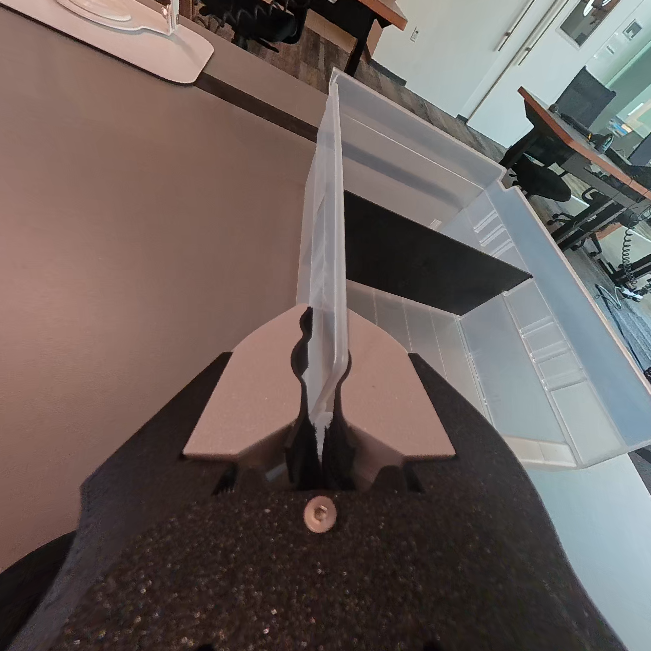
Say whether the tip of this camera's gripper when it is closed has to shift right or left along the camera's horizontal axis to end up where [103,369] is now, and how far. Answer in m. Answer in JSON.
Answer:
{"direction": "left", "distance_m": 0.116}

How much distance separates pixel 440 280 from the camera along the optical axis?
0.241m

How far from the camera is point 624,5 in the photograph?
122.69 inches

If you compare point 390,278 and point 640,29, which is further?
point 640,29

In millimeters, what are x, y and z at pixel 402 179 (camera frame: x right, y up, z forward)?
(82, 154, 290)

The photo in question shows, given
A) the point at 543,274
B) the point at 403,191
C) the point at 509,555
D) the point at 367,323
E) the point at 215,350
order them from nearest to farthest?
1. the point at 509,555
2. the point at 367,323
3. the point at 215,350
4. the point at 543,274
5. the point at 403,191

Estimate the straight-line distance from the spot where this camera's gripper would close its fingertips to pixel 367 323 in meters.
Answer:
0.039

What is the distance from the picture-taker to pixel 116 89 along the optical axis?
0.860 feet

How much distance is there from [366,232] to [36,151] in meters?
0.241

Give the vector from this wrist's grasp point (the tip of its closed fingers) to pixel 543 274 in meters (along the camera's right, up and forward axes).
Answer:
(0.185, 0.034, 0.084)

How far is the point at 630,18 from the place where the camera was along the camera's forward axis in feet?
10.505

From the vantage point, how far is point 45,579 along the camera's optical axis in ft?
0.305

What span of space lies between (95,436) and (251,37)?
1.877m

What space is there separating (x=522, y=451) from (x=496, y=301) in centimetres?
14.0

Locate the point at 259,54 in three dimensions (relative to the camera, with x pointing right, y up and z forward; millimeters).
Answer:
(-539, 2224, 2243)

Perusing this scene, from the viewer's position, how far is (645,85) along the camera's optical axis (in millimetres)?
3337

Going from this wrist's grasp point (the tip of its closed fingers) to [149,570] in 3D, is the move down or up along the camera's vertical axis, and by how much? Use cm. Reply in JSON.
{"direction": "down", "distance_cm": 4.7}

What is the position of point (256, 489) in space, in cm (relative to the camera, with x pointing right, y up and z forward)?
(-1.4, -3.4, 5.7)

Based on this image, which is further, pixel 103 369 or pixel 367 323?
pixel 103 369

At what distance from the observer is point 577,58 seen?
3485 mm

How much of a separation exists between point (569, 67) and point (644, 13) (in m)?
0.708

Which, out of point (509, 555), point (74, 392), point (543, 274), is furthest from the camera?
point (543, 274)

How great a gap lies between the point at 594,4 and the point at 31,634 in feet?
18.742

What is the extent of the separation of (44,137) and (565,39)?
5.555 meters

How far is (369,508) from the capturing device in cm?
5.1

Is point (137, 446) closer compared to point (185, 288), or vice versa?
point (137, 446)

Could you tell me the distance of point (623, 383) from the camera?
174 mm
